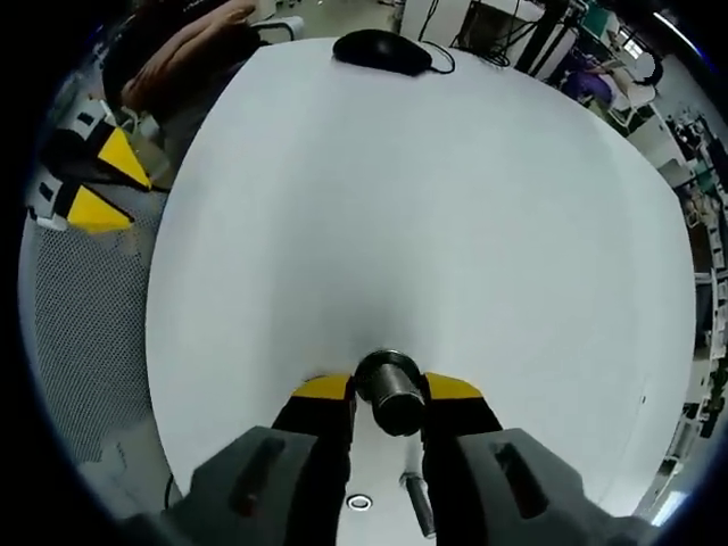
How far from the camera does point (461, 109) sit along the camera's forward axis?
184 millimetres

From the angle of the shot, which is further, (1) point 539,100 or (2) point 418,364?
(1) point 539,100

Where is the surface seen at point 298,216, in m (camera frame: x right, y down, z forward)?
(-0.054, -0.036, 0.151)

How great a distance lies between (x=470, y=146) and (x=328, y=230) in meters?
0.138

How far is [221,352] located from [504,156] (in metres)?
0.273

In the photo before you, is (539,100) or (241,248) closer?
(241,248)

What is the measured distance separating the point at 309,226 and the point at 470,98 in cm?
21.0

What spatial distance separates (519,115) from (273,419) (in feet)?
1.180

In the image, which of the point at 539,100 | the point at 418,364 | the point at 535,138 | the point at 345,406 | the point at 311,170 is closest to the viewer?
the point at 345,406

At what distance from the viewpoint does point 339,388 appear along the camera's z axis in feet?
0.289

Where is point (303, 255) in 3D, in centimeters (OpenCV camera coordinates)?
(-4.8, -1.0, 14.6)

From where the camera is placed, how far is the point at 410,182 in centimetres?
16.2

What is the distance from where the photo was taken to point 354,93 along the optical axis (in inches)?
7.05

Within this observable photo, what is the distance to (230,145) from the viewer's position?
161mm

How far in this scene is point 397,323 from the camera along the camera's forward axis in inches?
5.60

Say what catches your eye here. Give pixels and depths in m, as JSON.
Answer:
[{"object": "metal cylinder", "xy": [390, 390], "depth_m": 0.079}]

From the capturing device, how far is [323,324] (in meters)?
0.139

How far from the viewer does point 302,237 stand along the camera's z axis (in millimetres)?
149
